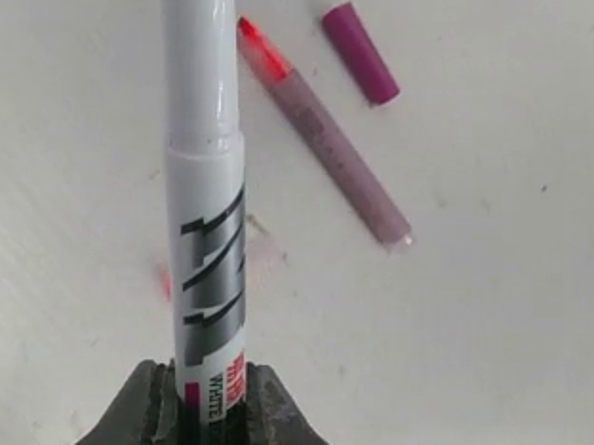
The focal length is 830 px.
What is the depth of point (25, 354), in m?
0.229
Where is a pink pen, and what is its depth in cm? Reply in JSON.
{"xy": [294, 96], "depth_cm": 29.6}
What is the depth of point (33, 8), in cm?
24.9
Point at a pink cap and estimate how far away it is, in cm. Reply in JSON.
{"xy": [345, 29], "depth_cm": 31.6}
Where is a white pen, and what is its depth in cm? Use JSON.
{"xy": [204, 149], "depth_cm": 9.9}
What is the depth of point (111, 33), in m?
0.263
